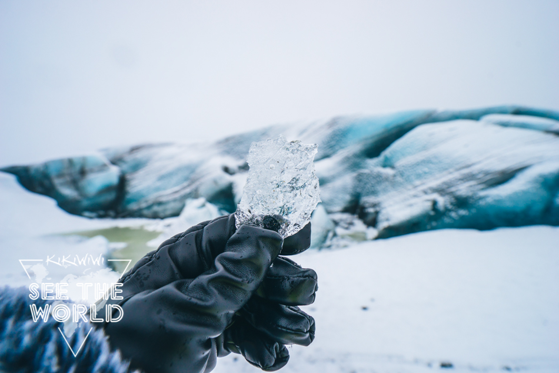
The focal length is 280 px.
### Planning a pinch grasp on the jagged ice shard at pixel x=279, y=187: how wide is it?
Roughly 5.8 centimetres.

